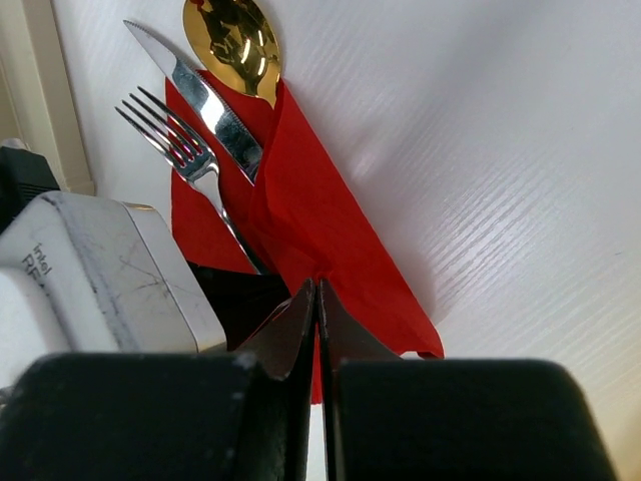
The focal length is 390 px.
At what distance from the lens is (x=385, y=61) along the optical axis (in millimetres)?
187

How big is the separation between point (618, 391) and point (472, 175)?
0.489 ft

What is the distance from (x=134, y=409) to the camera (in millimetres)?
31

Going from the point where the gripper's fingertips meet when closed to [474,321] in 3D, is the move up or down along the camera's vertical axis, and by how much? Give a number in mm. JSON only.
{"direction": "down", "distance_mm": 28}

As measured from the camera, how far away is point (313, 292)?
13.1 cm

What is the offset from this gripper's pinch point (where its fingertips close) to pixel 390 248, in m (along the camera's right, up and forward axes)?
(0.041, 0.014, 0.069)

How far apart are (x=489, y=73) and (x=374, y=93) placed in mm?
53

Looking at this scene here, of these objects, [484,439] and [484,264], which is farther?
[484,264]

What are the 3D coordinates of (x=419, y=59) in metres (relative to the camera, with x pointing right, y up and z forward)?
(0.046, 0.085, 0.183)

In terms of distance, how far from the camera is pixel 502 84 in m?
0.179

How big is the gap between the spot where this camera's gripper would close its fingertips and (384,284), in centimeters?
8.6

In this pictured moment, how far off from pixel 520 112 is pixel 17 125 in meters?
0.289

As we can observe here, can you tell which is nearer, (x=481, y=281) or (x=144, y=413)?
(x=144, y=413)

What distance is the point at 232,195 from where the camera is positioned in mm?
228

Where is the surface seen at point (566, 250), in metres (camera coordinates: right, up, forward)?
(0.124, -0.005, 0.197)

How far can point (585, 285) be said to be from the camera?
0.661ft

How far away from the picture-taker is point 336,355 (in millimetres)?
79

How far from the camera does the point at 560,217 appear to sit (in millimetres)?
193

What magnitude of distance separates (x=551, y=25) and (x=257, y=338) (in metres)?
0.179

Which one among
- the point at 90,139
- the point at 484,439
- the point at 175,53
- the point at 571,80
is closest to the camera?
the point at 484,439

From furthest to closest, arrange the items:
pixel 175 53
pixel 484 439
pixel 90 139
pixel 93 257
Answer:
pixel 90 139 → pixel 175 53 → pixel 93 257 → pixel 484 439

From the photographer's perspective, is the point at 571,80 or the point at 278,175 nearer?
the point at 571,80

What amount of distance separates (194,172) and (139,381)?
8.26 inches

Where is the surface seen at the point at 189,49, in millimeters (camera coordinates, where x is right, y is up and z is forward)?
(-70, 100, 205)

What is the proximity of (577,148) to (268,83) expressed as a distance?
151 mm

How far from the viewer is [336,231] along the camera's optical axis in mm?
221

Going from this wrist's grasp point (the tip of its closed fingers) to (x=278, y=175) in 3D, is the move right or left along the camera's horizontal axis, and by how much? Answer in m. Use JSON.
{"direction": "left", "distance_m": 0.021}
